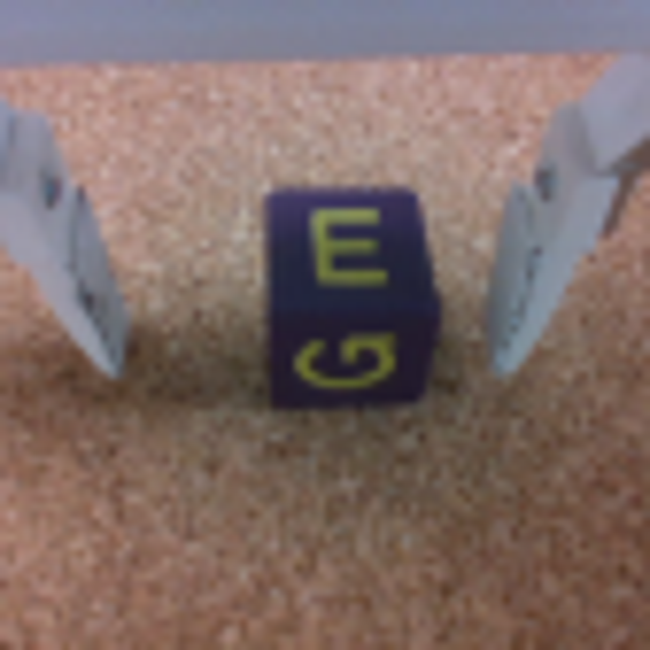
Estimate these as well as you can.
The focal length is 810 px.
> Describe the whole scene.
A dark purple block with yellow letters sits on a speckled tan-brown surface. A pale gripper finger is on either side of it, with a gap between each finger and the block. A plain bluish-grey strip runs across the top of the picture.
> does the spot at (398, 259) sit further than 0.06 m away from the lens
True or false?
true
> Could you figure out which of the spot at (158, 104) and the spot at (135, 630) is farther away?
spot at (158, 104)
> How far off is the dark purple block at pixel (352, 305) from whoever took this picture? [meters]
0.154
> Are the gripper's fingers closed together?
No, they're open.
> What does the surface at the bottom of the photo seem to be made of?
Cork or something similar
